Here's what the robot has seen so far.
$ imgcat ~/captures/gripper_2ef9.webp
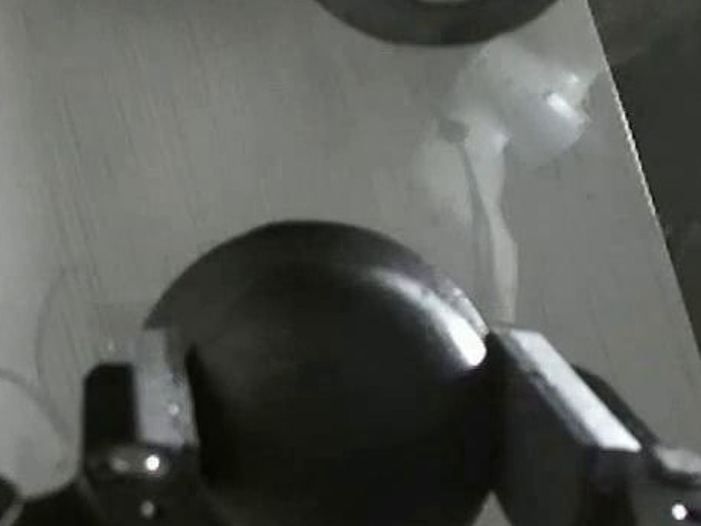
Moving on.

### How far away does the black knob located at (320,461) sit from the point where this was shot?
The depth is 6.5 inches.

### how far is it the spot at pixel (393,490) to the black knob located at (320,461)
Roughly 0.4 inches in a straight line.

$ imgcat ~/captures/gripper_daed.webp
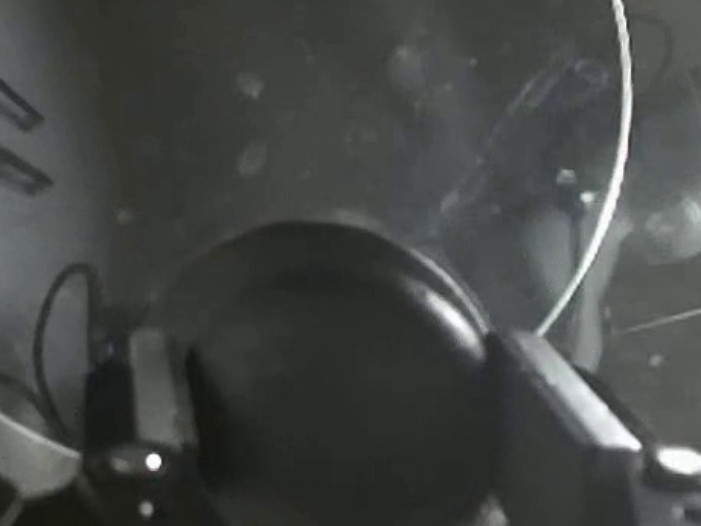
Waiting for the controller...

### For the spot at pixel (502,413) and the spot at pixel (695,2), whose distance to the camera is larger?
The spot at pixel (695,2) is deeper.

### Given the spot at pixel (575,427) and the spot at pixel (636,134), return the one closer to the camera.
The spot at pixel (575,427) is in front.

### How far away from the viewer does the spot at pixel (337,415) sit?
It's 6.6 inches away.

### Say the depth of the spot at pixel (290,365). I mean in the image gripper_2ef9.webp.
6.5 inches or so.

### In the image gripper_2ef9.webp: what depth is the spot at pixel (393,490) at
It's about 6.6 inches away.

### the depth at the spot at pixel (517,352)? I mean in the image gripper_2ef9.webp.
About 6.5 inches from the camera.

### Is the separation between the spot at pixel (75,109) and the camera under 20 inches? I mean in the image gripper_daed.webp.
Yes.

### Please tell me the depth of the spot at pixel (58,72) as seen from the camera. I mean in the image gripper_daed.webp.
It's roughly 8.6 inches from the lens.

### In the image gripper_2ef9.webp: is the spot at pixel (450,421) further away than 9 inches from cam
No.

